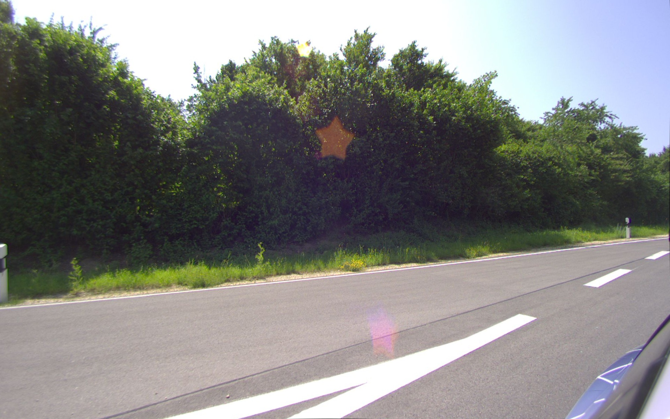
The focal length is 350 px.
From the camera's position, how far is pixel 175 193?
12297 mm

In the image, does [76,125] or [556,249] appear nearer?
[76,125]

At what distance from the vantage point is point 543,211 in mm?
21105

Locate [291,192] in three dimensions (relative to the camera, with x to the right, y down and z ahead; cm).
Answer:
(-147, -46, 1317)

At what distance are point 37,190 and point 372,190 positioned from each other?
11.7 metres

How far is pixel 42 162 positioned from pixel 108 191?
70.9 inches

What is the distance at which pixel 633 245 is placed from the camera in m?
13.7

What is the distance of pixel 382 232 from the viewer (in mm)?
14703

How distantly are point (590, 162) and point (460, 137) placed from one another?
1653 centimetres

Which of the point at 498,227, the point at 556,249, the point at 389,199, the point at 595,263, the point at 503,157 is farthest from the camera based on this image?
the point at 503,157

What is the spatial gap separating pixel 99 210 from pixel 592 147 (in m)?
32.4

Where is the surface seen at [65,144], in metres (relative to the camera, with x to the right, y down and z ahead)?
(-8.08, -1.78, 10.58)

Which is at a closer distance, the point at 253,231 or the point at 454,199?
the point at 253,231

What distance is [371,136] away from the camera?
15.0m

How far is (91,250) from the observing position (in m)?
10.8

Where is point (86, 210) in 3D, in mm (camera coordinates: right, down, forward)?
(-7506, 148, 10647)

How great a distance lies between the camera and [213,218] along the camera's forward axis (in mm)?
13457

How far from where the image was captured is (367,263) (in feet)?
33.3

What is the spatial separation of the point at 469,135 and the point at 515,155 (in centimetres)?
601

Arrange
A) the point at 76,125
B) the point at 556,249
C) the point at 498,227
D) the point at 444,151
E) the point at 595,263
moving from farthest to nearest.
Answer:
1. the point at 498,227
2. the point at 444,151
3. the point at 556,249
4. the point at 76,125
5. the point at 595,263

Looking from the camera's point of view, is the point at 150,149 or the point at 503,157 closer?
the point at 150,149

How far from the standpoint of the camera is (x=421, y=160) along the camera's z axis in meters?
16.6

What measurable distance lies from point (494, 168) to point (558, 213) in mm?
7649
